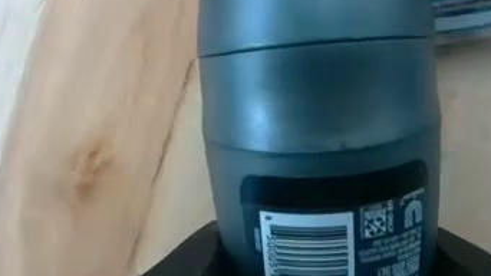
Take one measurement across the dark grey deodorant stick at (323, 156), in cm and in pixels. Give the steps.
Physical size ≈ 4.0 cm
Endpoints: (207, 156), (440, 156)
Apparent size = 440 - 207 = 233 px
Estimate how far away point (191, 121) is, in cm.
11.4
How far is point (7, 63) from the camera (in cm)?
11.4
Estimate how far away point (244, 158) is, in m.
0.075
